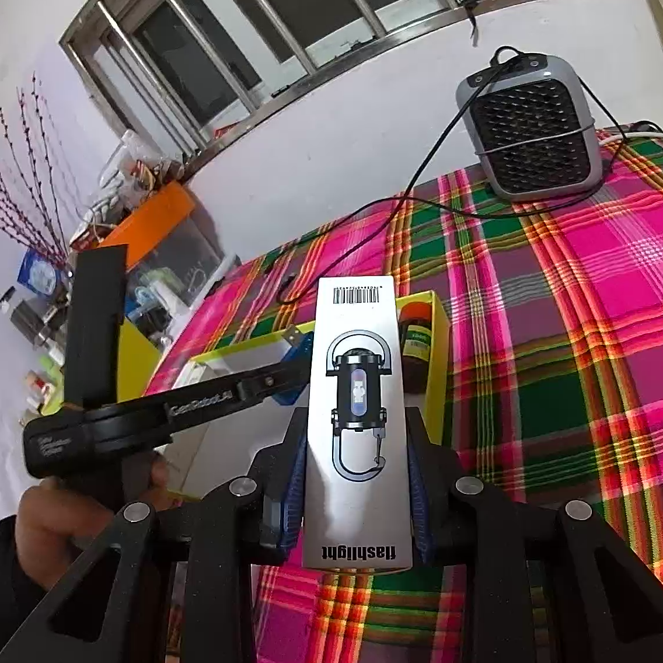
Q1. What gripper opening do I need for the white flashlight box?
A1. Approx. 2.9 cm.

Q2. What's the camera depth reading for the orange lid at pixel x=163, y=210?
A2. Approx. 58.6 cm.

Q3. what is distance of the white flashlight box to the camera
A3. Approx. 8.9 cm.

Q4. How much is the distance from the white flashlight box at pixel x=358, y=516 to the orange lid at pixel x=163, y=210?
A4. Approx. 67.6 cm.

